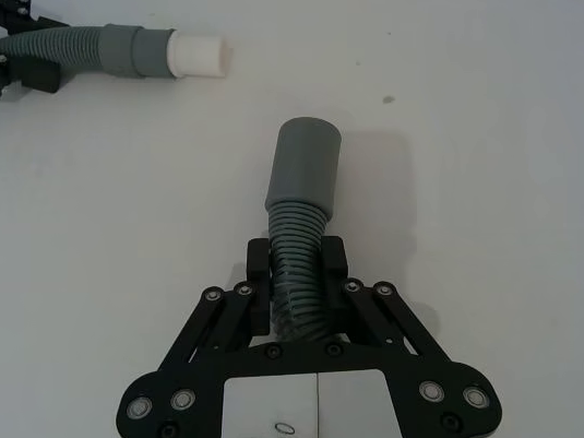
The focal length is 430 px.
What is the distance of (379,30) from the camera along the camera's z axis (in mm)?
218

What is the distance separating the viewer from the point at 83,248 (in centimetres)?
18.9

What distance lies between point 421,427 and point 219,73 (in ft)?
0.596

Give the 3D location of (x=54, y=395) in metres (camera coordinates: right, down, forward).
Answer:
(-0.093, 0.069, 0.165)

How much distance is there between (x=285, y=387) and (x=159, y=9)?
9.02 inches

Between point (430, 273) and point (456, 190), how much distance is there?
3.8cm

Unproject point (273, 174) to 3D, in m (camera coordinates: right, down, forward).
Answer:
(-0.008, -0.019, 0.181)

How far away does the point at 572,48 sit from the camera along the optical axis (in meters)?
0.200

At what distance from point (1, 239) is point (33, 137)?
0.189 feet

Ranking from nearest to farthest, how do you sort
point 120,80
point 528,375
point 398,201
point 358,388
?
1. point 358,388
2. point 528,375
3. point 398,201
4. point 120,80

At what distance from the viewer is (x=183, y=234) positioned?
186 mm

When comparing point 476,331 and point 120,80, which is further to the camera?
point 120,80

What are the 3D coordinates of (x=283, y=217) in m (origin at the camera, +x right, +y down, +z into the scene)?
(-0.004, -0.001, 0.171)

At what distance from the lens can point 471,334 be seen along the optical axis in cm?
15.6

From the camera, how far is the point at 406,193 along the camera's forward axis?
0.181 meters

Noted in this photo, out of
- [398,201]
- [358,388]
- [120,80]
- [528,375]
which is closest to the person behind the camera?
[358,388]

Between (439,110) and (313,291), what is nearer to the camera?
(313,291)

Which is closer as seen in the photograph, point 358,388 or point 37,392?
point 358,388

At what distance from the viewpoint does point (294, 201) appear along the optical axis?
0.172 metres

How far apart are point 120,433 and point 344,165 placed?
5.24 inches

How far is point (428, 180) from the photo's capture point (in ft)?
0.598

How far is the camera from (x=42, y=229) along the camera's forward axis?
0.196 m

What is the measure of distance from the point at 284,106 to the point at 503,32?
11.4 centimetres
